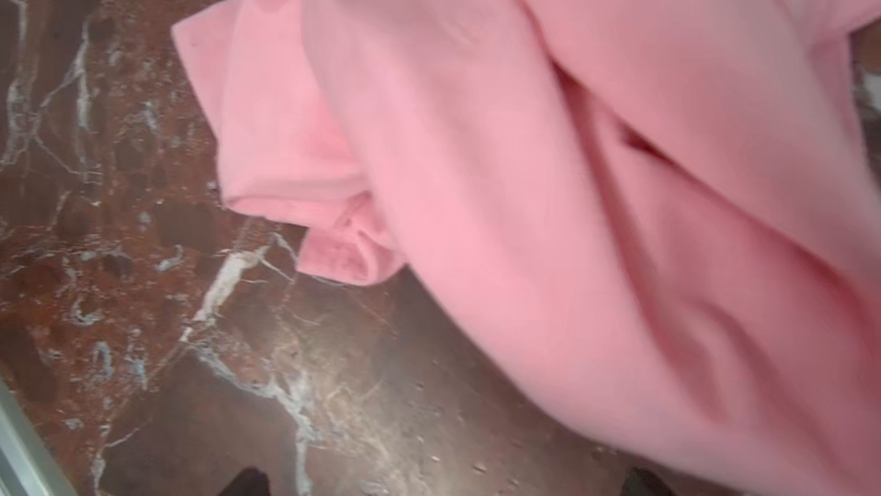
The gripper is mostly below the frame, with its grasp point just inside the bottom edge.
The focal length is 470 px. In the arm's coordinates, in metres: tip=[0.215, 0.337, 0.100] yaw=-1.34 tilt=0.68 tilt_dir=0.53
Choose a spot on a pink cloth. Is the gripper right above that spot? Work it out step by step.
Pink cloth: pixel (585, 146)
Where the gripper would land: (491, 405)
Offset right in the picture ~ 0.034 m
Offset up in the picture ~ 0.065 m
Picture right, in the arm's axes = (cos(yaw), sin(yaw)) = (cos(-1.34), sin(-1.34)) = (0.229, -0.973)
Picture up, in the arm's axes = (-sin(yaw), cos(yaw)) = (0.973, 0.229)
Move = offset right * picture right + offset up * picture up = 0.034 * (0.229, -0.973) + 0.065 * (0.973, 0.229) = (0.071, -0.018) m
Goal = tip + move = (0.215, 0.337) + (0.071, -0.018) = (0.286, 0.319) m
Length of the move = sqrt(0.071**2 + (-0.018)**2) = 0.073 m
Lined up (within 0.02 m)? 0.073 >= 0.02, so no
